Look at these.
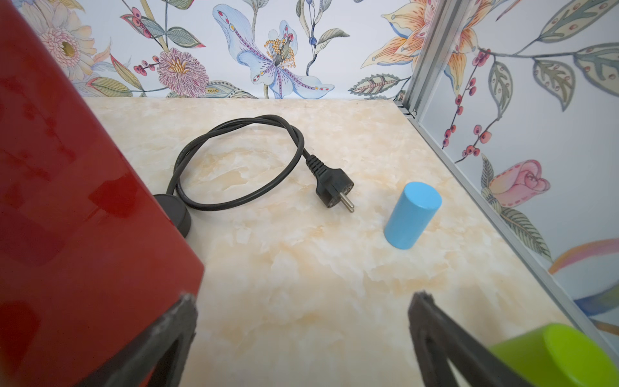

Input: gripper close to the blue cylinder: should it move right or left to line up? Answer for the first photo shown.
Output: Right
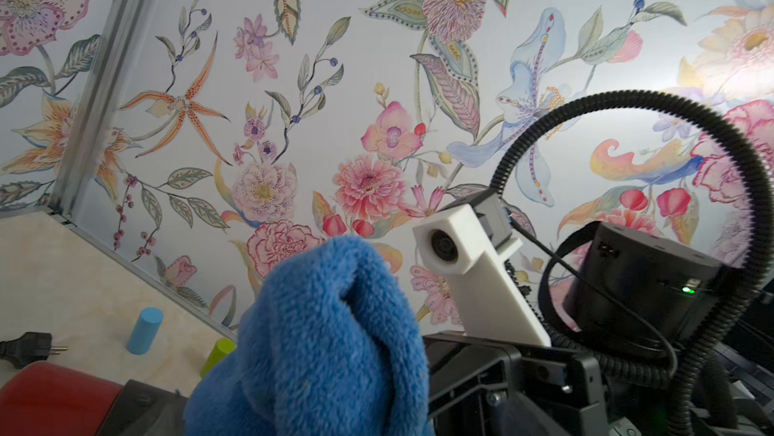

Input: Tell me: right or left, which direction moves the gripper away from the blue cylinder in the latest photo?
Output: Right
